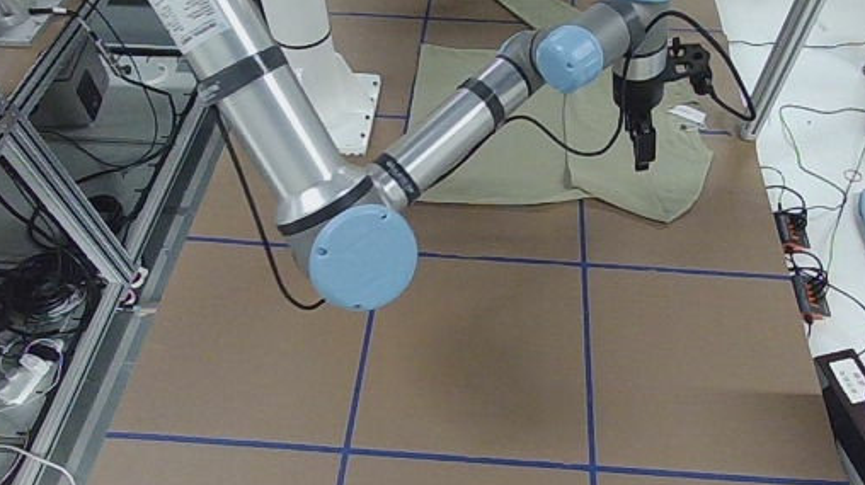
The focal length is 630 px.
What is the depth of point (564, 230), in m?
1.288
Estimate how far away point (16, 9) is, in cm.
169.9
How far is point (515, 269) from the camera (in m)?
1.227
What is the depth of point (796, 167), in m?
1.537
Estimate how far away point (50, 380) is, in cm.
185.7
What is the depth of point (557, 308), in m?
1.180
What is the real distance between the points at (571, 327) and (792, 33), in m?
0.716
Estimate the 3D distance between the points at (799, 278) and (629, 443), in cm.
56.5
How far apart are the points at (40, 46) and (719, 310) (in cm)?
180.8
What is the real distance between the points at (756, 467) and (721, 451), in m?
0.057
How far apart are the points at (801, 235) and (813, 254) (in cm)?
4.9
